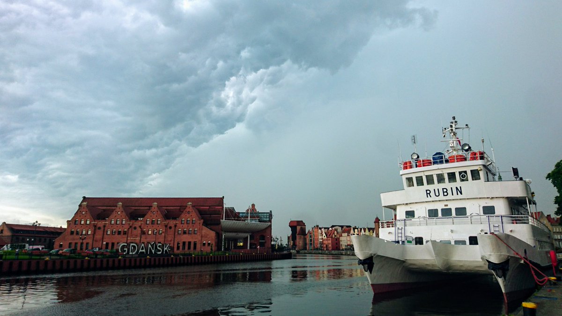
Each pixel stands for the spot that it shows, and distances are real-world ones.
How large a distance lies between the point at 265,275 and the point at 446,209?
77.1ft

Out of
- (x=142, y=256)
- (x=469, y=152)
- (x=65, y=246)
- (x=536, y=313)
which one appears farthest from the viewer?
(x=65, y=246)

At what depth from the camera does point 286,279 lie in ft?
106

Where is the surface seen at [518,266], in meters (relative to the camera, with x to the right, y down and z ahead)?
(11.37, 5.17, 15.71)

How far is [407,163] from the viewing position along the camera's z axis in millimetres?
22281

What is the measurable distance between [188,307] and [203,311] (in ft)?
4.40

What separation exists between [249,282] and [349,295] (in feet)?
37.3

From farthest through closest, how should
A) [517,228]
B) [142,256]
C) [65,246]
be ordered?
[65,246], [142,256], [517,228]

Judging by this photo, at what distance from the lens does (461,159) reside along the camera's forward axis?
20375mm

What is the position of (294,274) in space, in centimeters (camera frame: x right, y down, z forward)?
(155, 1350, 3803)

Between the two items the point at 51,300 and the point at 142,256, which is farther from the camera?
the point at 142,256

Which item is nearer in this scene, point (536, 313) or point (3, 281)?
point (536, 313)

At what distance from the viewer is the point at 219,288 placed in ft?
83.2

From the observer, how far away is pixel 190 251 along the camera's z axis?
7231cm

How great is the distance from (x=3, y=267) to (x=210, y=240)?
132 feet

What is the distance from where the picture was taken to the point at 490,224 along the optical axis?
1733cm

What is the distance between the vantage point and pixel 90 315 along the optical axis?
15.9 metres

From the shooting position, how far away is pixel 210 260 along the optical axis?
199 ft

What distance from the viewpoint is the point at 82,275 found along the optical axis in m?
35.8

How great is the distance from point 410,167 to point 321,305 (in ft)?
34.9

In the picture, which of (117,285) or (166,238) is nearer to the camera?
(117,285)

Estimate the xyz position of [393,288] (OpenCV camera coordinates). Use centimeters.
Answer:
(636, 736, 1856)

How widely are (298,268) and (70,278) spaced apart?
95.9 ft
